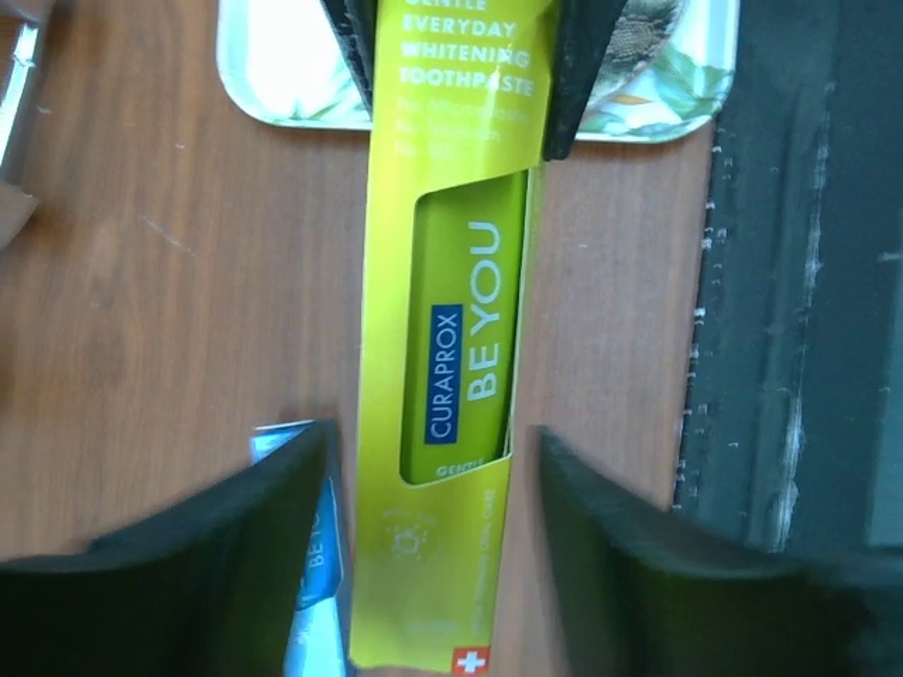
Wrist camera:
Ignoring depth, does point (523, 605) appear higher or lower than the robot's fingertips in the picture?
lower
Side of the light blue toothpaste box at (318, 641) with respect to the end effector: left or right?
left
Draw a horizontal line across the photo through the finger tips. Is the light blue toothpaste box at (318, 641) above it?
no
